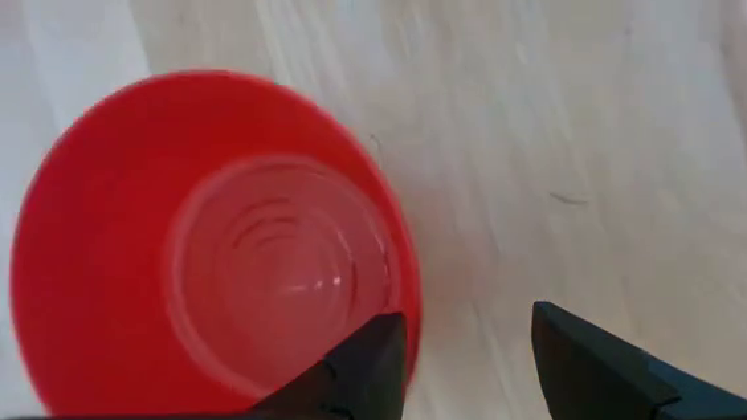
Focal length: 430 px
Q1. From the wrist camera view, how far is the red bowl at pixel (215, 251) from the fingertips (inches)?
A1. 3.8

